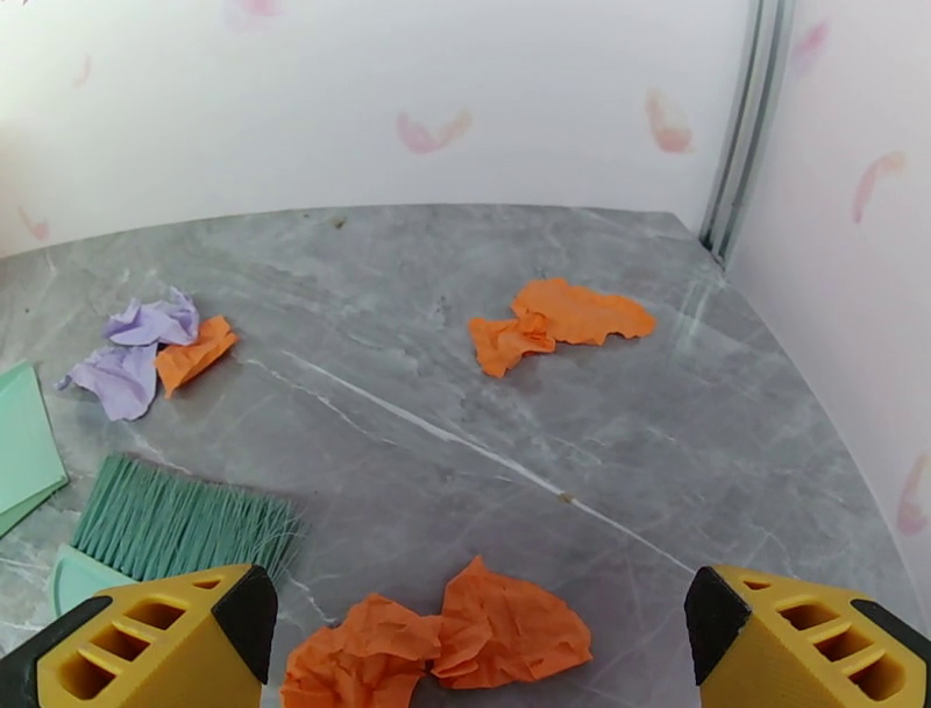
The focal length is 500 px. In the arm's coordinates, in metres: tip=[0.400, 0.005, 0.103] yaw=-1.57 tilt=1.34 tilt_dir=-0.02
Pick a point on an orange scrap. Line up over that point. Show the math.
Orange scrap: at (512, 628)
Where the gripper would land: (468, 679)
Error right in the image ~ 0.017 m
Error up in the image ~ 0.022 m
Image right, in the arm's axes = (cos(yaw), sin(yaw)) = (cos(-1.57), sin(-1.57)) = (0.001, -1.000)
Image up, in the arm's axes = (-sin(yaw), cos(yaw)) = (1.000, 0.001)
Move = error right * image right + error up * image up = 0.017 * (0.001, -1.000) + 0.022 * (1.000, 0.001) = (0.022, -0.017) m
Target = tip + move = (0.400, 0.005) + (0.022, -0.017) = (0.422, -0.012) m
Distance to move = sqrt(0.022**2 + (-0.017)**2) = 0.028 m
Already lined up (within 0.02 m)? 0.028 >= 0.02, so no
